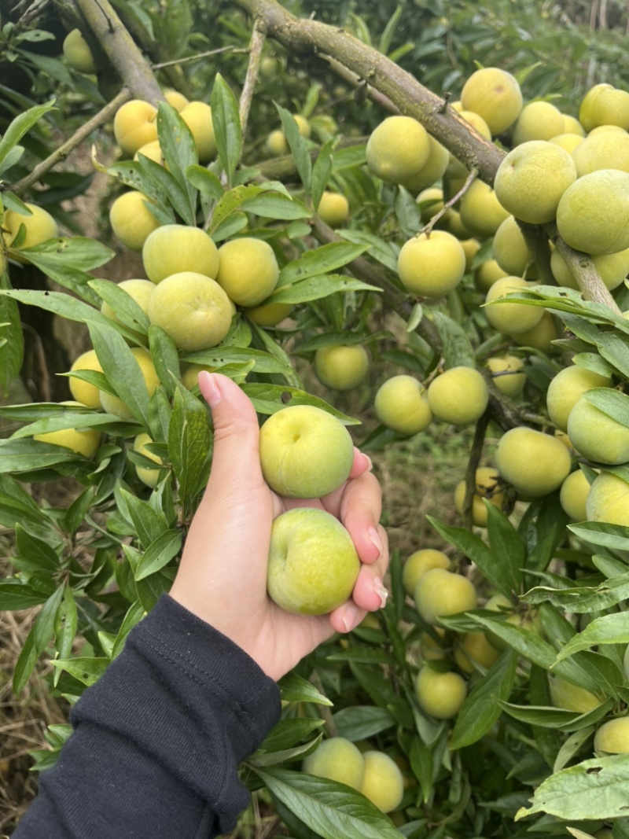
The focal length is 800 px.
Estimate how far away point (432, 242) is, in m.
0.440
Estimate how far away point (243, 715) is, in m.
0.340
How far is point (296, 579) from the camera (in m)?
0.336
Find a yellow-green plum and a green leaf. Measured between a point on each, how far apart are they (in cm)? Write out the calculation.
Yellow-green plum: pixel (310, 562), depth: about 33.5 cm
Green leaf: pixel (226, 126), depth: about 43.2 cm
Gap across the image: about 22.2 cm
Depth gap = 43.2 - 33.5 = 9.7 cm
Straight-line distance = sqrt(gap across the image^2 + depth gap^2) = sqrt(22.2^2 + 9.7^2) = 24.2 cm
